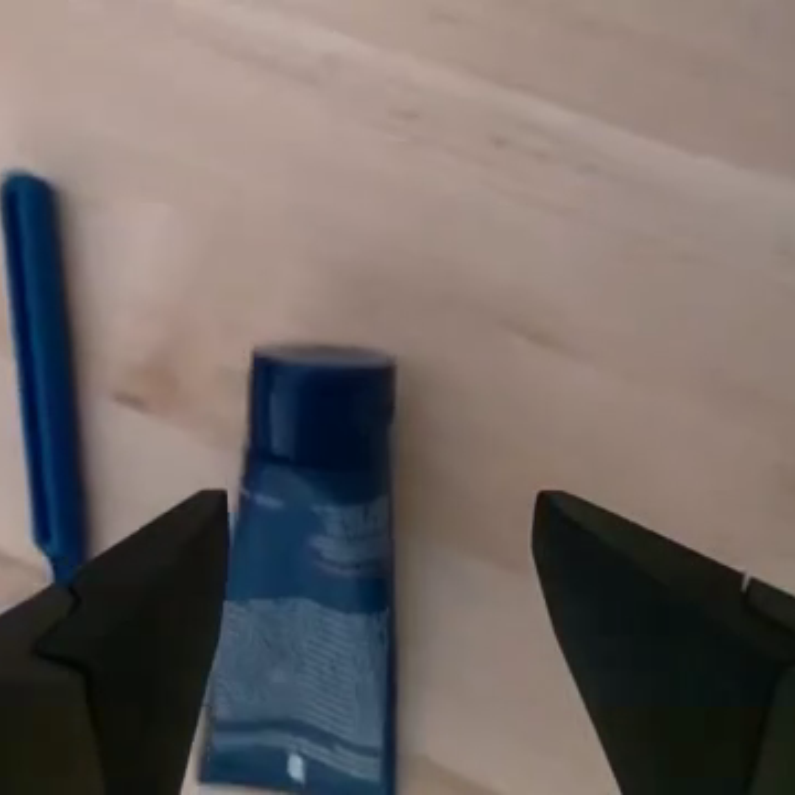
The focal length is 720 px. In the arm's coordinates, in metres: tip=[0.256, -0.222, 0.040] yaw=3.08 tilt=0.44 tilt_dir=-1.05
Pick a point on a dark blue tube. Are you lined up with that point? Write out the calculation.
Dark blue tube: at (316, 550)
Spot straight below the gripper: (422, 496)
Error right in the image: about -0.018 m
Error up in the image: about -0.008 m
Image right, in the arm's axes = (cos(yaw), sin(yaw)) = (cos(3.08), sin(3.08)) = (-0.998, 0.062)
Image up, in the arm's axes = (-sin(yaw), cos(yaw)) = (-0.062, -0.998)
Move = error right * image right + error up * image up = -0.018 * (-0.998, 0.062) + (-0.008) * (-0.062, -0.998) = (0.018, 0.007) m
Goal = tip + move = (0.256, -0.222) + (0.018, 0.007) = (0.274, -0.215) m
Distance to move = sqrt(0.018^2 + 0.007^2) = 0.019 m
Lined up (within 0.02 m)? 0.019 < 0.02, so yes
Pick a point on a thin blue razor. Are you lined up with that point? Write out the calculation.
Thin blue razor: at (40, 352)
Spot straight below the gripper: (422, 496)
Error right in the image: about -0.084 m
Error up in the image: about 0.032 m
Image right, in the arm's axes = (cos(yaw), sin(yaw)) = (cos(3.08), sin(3.08)) = (-0.998, 0.062)
Image up, in the arm's axes = (-sin(yaw), cos(yaw)) = (-0.062, -0.998)
Move = error right * image right + error up * image up = -0.084 * (-0.998, 0.062) + 0.032 * (-0.062, -0.998) = (0.082, -0.037) m
Goal = tip + move = (0.256, -0.222) + (0.082, -0.037) = (0.338, -0.259) m
Distance to move = sqrt(0.082^2 + (-0.037)^2) = 0.090 m
Lined up (within 0.02 m)? 0.090 >= 0.02, so no
